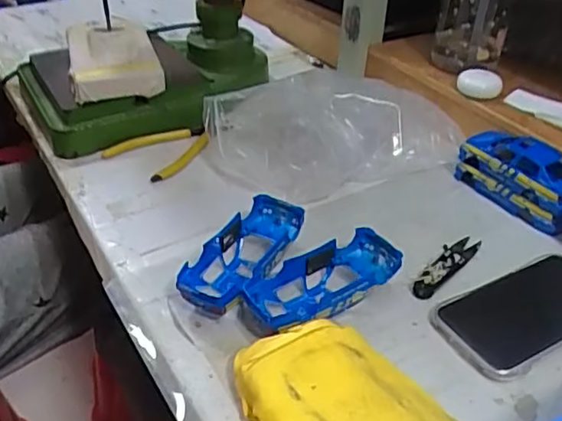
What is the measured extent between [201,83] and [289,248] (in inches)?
12.87

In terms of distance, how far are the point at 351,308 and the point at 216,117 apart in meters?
0.285

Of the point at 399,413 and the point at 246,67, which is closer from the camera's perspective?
the point at 399,413

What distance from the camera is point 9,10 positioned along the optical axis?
3.460 feet

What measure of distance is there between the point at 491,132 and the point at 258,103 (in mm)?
255

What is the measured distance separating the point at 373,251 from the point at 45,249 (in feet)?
1.533

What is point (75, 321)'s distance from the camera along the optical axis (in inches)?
31.72

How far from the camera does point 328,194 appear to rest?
62.3 cm

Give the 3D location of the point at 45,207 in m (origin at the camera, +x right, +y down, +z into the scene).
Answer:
(-0.338, -0.004, 0.863)

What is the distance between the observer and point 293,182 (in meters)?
0.617

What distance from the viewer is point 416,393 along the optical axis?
38.9cm

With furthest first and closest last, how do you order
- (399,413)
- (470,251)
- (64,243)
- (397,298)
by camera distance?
(64,243)
(470,251)
(397,298)
(399,413)

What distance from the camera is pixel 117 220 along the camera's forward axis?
58.3 cm

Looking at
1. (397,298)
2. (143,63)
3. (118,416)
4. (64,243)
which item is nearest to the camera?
(397,298)

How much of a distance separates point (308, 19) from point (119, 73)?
0.341m

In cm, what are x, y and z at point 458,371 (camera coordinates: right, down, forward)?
(13.2, 12.0, 44.7)

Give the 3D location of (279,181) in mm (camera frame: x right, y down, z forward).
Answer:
(-2, -31, 633)

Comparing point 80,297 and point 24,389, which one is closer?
point 80,297

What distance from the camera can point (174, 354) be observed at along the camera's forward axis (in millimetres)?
457

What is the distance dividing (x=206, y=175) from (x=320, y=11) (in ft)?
1.212

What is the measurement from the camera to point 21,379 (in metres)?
1.276

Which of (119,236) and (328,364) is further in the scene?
(119,236)

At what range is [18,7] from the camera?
105.8 centimetres
